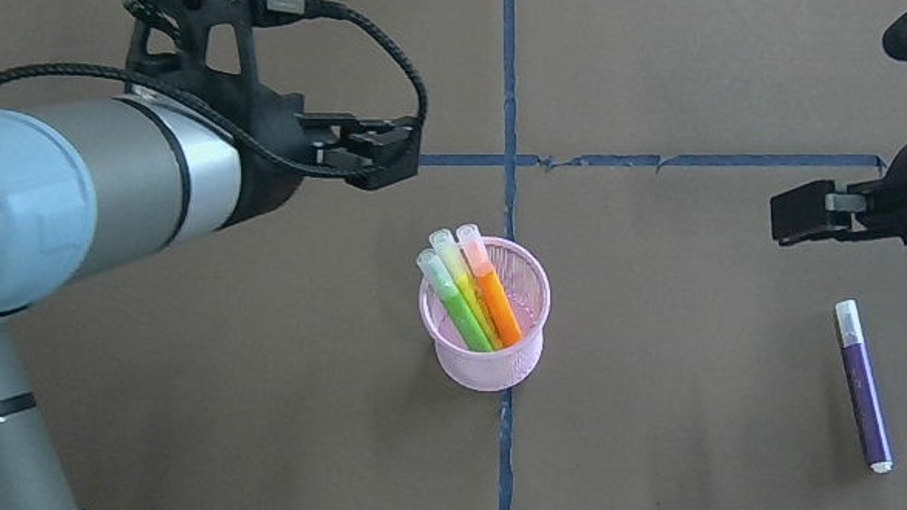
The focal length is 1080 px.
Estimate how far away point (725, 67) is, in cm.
93.3
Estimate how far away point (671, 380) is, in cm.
83.0
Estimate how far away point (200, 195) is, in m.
0.492
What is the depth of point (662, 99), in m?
0.924
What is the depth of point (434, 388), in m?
0.829
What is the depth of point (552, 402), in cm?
82.5
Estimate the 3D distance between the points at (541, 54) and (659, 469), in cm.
37.1
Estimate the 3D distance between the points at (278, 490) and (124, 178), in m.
0.405
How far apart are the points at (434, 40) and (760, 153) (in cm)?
29.6
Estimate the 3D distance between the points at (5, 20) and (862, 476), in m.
0.807
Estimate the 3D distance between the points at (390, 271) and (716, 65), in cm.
33.4
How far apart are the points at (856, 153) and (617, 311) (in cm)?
24.5
